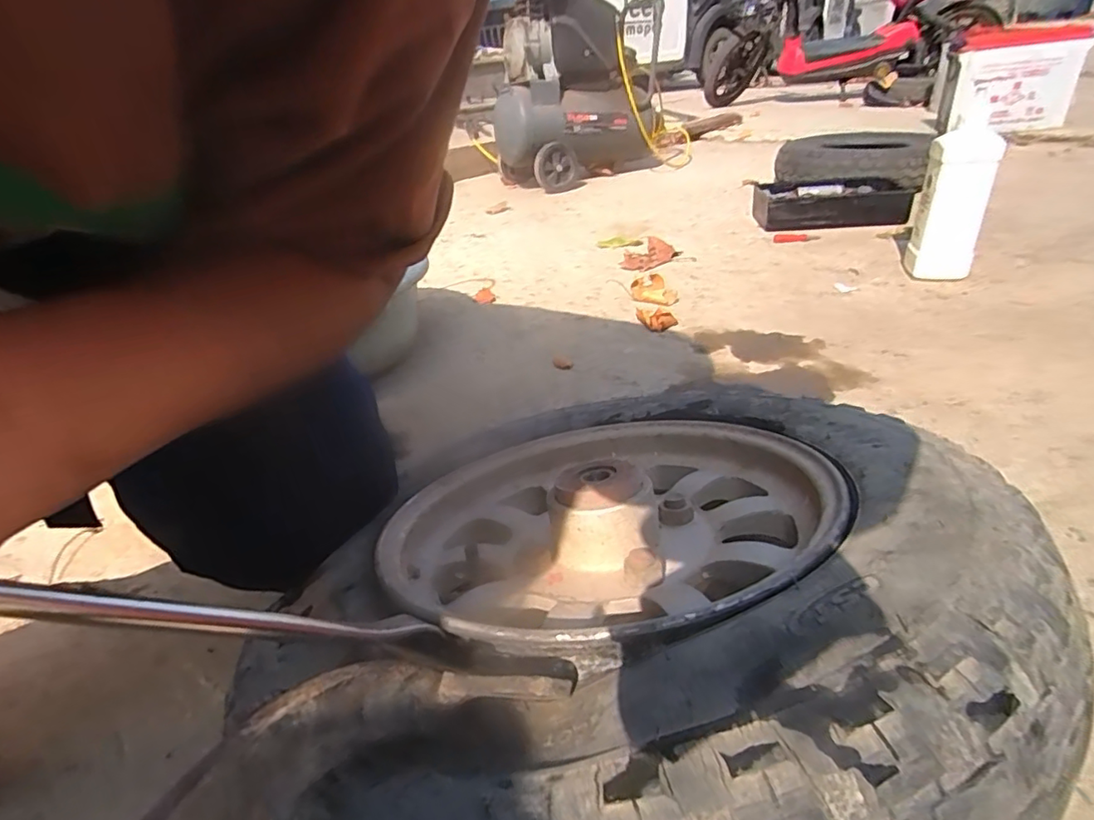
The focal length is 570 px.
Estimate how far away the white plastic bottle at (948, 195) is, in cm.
89.4
